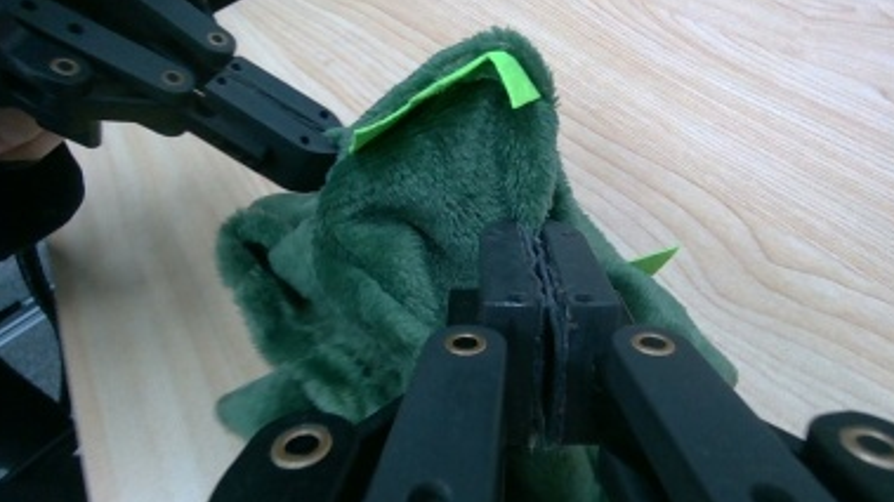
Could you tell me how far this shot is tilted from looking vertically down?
39 deg.

